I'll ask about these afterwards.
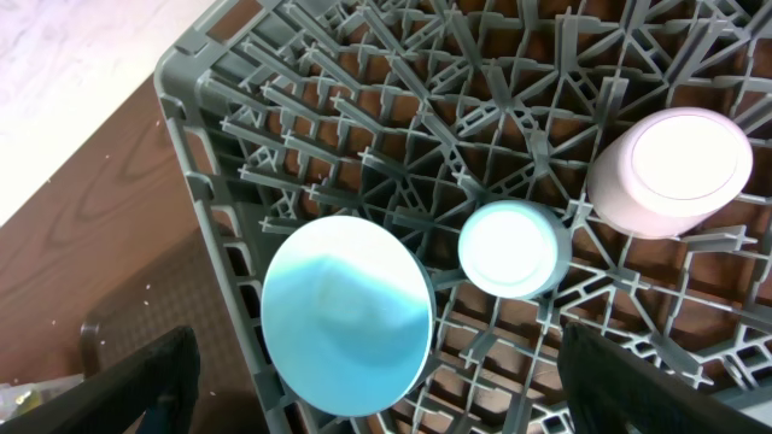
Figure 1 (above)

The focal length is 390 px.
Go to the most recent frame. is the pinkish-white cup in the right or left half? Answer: Right
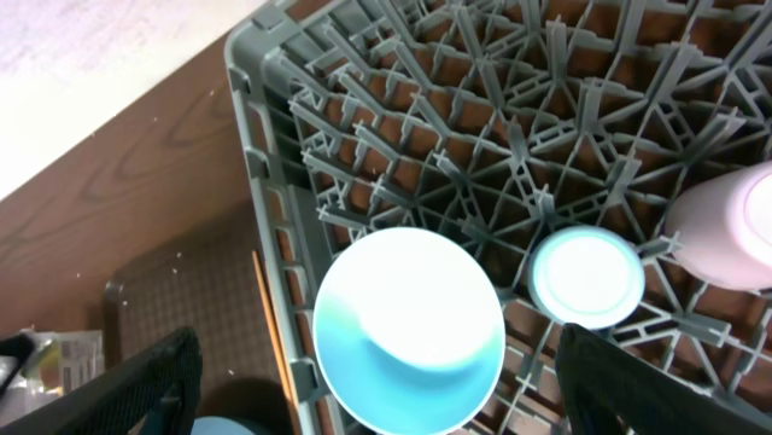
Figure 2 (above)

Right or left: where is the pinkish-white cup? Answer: Right
